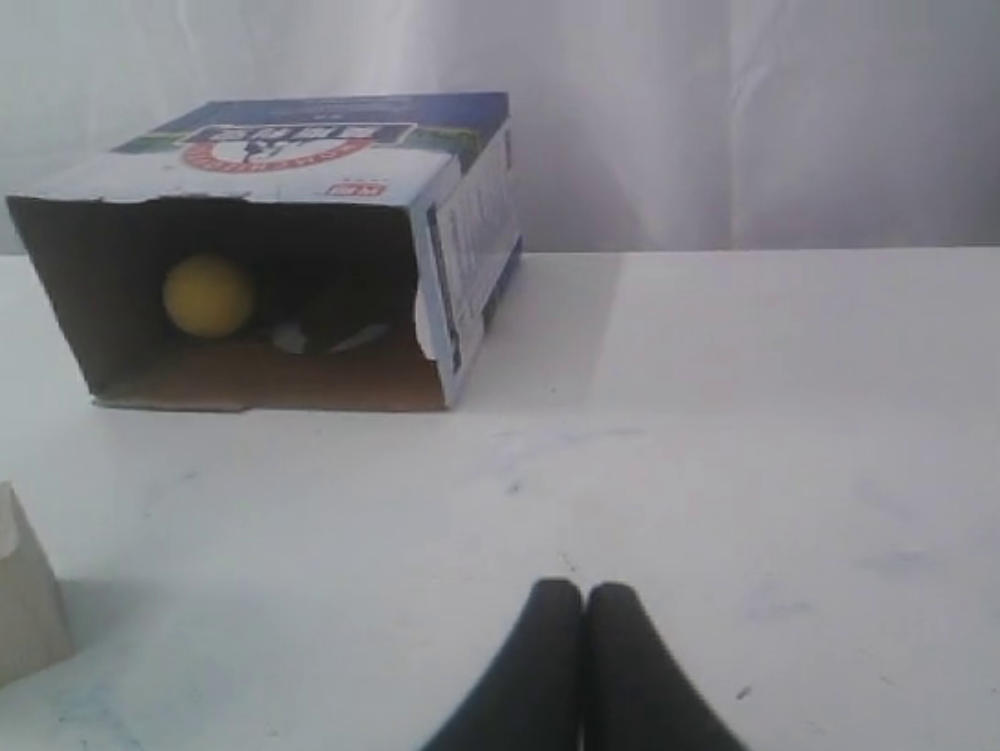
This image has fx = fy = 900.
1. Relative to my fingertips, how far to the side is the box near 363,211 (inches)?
4.4 inches left.
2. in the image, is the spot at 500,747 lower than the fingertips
Yes.
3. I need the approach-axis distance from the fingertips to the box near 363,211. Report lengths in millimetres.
387 millimetres.
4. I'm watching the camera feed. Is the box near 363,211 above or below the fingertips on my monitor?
Above.
